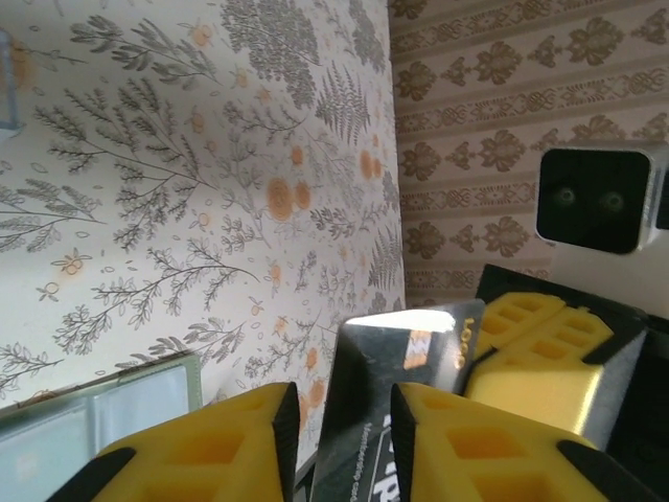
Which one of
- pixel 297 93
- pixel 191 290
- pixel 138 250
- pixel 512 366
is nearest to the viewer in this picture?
pixel 512 366

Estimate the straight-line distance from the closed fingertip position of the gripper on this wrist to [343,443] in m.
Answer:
0.010

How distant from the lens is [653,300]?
15.4 cm

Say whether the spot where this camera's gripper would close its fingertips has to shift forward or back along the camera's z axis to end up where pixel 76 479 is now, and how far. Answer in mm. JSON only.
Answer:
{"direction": "back", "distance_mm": 37}

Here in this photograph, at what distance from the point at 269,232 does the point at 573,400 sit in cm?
27.8

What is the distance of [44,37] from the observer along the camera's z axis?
19.7 cm

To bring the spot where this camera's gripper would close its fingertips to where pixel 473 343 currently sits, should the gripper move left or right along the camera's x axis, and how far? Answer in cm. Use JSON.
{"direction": "right", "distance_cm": 3.7}

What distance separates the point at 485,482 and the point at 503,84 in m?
0.710

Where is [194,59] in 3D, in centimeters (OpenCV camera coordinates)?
(-10.0, -13.5, 28.3)

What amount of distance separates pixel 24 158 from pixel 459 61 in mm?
664

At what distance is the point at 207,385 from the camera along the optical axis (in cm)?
28.4

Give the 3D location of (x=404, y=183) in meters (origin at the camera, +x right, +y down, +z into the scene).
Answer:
(0.120, -0.124, 0.743)

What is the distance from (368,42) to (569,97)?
12.35 inches

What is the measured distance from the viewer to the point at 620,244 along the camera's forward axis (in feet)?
0.519

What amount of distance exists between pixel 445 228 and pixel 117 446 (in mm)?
690

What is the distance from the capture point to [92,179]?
21.6 centimetres

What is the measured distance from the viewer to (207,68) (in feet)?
0.966

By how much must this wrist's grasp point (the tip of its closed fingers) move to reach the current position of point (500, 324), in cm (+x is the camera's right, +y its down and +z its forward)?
(5.5, -0.9, 4.8)

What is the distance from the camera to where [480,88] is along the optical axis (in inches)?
26.29

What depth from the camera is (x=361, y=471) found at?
0.326 ft

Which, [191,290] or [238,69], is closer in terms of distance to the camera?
[191,290]

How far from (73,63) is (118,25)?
4.2cm

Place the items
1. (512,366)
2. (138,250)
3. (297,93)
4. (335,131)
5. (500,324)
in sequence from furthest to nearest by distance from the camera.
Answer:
(335,131)
(297,93)
(138,250)
(500,324)
(512,366)

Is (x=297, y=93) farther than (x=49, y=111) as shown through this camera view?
Yes

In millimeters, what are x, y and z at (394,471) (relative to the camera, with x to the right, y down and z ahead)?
(15, 58, 107)

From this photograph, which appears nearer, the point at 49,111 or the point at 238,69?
the point at 49,111

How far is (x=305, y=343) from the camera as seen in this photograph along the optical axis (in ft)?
1.321
